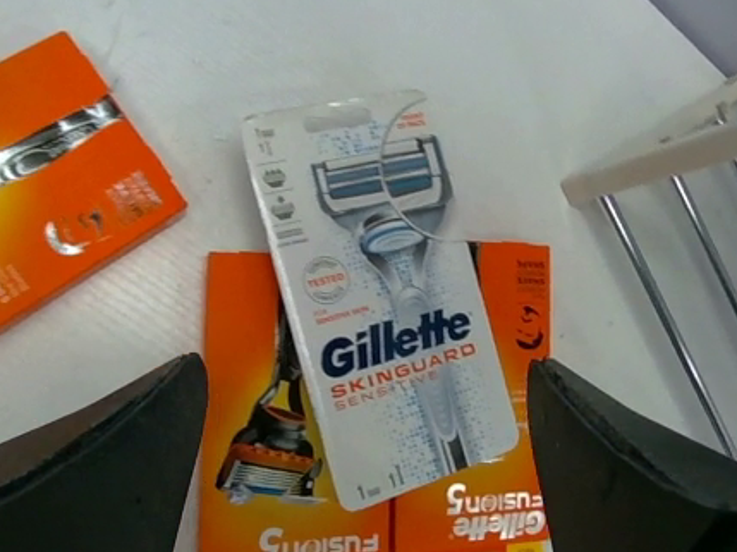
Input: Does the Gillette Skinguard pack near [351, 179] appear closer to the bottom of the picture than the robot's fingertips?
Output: no
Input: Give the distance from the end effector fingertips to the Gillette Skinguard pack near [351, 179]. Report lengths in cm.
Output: approximately 20.7cm
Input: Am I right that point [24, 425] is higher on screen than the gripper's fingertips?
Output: no
